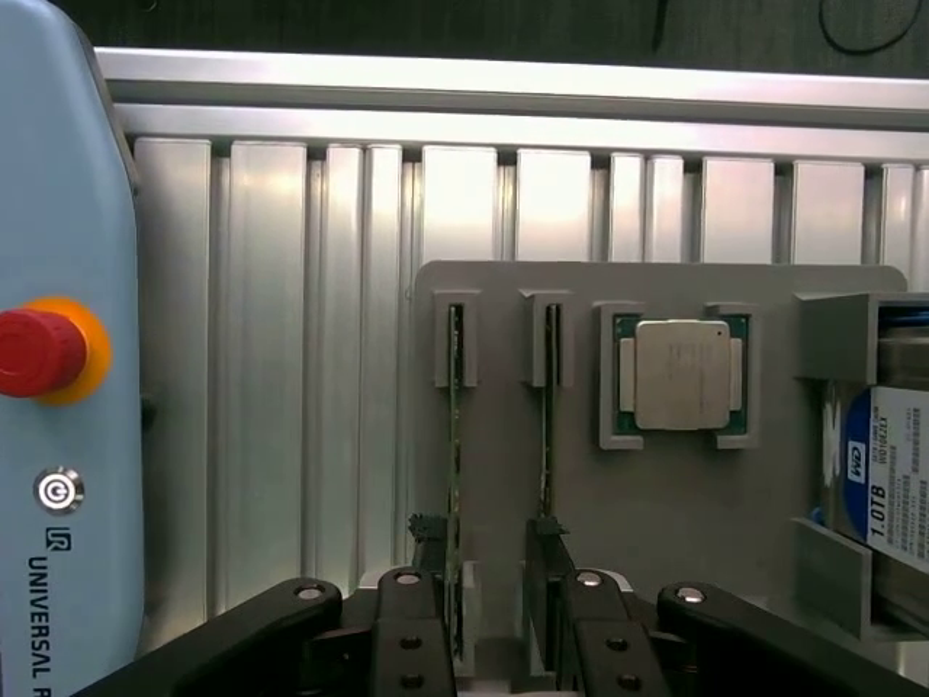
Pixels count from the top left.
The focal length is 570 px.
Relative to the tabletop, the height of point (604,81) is zero millimetres.
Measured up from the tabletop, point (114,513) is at thirty-six millimetres.
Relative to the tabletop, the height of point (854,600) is forty-three millimetres.
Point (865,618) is forty-six millimetres above the tabletop.
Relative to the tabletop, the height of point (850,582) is forty-one millimetres.
